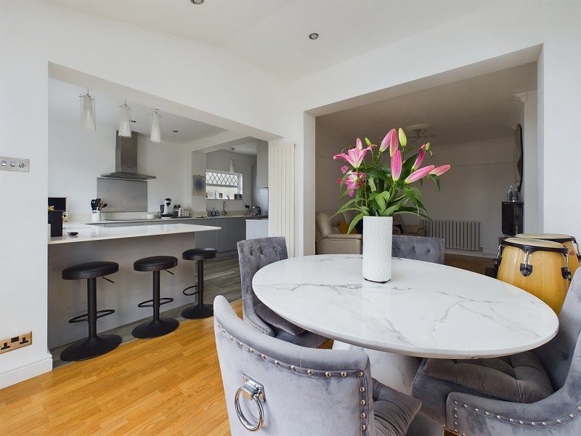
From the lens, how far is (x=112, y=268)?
212cm

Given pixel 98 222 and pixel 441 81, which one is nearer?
pixel 441 81

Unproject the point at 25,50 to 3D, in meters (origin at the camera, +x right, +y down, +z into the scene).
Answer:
(-1.68, -1.06, 1.66)

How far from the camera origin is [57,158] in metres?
4.30

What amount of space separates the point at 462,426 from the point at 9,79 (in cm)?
284

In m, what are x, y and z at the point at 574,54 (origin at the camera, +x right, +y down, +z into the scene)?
(2.01, -1.16, 1.84)

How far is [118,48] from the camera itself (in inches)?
81.0

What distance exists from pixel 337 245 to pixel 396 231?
4.10ft

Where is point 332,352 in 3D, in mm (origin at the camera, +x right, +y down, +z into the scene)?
(66, 214, 415)

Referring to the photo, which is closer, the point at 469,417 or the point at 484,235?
the point at 469,417

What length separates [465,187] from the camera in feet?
20.2

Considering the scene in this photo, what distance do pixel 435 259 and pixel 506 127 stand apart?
15.5ft

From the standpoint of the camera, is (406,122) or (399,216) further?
(399,216)

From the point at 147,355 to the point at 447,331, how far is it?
212 centimetres

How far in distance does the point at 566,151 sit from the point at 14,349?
393 cm

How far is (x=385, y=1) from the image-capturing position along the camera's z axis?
207 cm

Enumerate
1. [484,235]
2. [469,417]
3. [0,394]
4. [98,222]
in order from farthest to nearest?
[484,235] → [98,222] → [0,394] → [469,417]

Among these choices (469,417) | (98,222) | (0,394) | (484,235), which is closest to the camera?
(469,417)

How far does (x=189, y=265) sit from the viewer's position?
307cm

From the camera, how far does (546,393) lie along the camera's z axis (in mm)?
855

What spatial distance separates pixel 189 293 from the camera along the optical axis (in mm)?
3107

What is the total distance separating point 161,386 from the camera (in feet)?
5.42

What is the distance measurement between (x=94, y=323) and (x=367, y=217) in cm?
229
